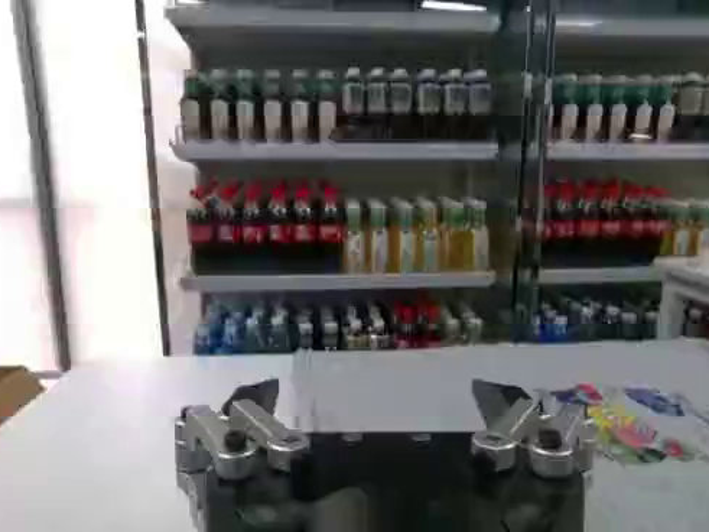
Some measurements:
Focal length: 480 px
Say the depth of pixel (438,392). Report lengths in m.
0.50
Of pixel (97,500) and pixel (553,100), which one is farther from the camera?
pixel (553,100)
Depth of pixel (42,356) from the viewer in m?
1.95
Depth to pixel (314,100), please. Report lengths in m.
1.31
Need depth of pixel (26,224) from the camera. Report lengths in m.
1.86
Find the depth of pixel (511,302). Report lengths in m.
1.30
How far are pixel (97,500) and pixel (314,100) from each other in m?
1.16
